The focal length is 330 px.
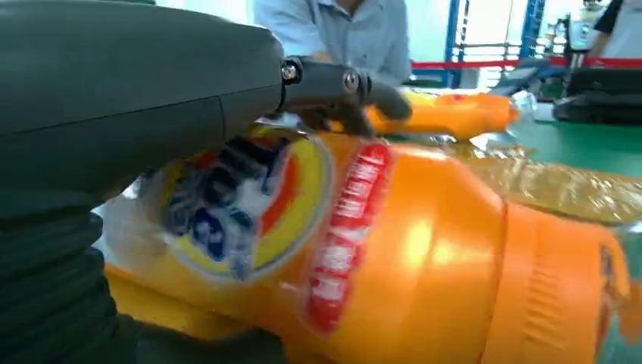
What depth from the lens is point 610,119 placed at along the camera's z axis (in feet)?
1.986
